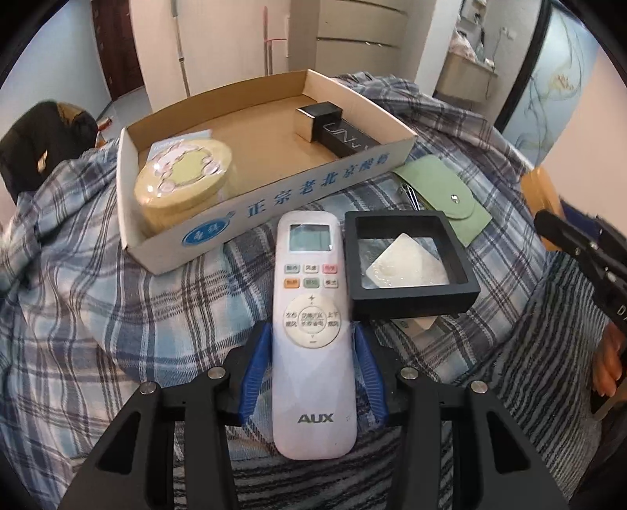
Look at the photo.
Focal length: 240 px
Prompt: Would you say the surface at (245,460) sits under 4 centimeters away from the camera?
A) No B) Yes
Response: A) No

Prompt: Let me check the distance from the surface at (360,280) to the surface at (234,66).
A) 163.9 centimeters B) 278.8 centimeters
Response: A) 163.9 centimeters

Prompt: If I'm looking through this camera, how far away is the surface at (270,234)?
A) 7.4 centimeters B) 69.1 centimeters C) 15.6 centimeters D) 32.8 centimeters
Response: C) 15.6 centimeters

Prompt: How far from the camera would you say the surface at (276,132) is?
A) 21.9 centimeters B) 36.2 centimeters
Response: A) 21.9 centimeters

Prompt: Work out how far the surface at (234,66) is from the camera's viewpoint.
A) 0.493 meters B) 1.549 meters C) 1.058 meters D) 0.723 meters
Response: C) 1.058 meters

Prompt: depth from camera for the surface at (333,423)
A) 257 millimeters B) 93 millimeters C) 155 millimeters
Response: B) 93 millimeters

